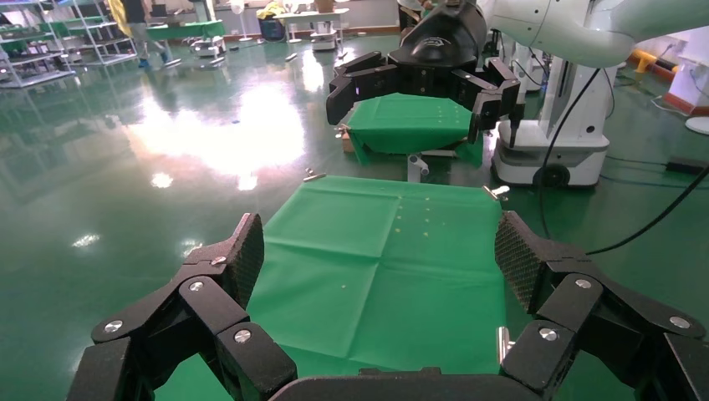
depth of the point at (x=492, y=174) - 7.4 feet
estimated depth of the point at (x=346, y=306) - 2.3 feet
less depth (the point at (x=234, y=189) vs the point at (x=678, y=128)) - the point at (x=234, y=189)
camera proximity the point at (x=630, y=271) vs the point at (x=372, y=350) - the point at (x=372, y=350)
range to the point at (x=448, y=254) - 2.7 feet
